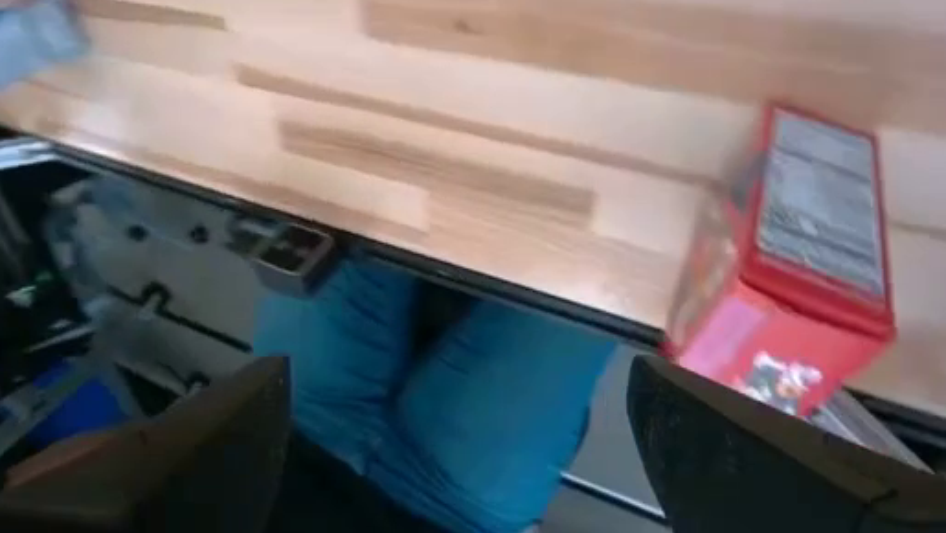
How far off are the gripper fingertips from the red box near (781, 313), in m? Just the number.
0.117
